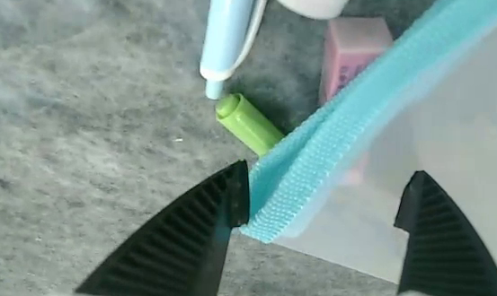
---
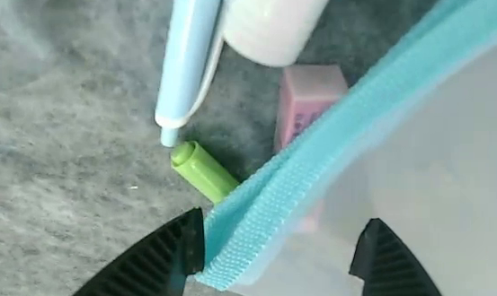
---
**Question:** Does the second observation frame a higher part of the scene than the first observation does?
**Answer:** yes

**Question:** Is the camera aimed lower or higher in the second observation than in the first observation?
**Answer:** higher

